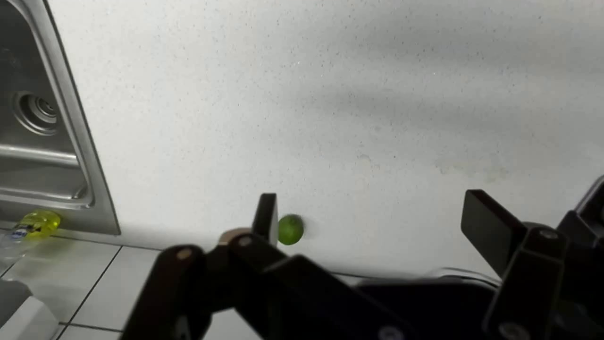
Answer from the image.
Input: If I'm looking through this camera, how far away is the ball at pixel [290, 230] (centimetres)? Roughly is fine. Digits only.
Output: 72
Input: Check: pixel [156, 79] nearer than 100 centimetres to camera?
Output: yes
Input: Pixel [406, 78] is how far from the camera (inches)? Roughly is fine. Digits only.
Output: 21
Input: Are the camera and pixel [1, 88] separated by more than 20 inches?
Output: yes
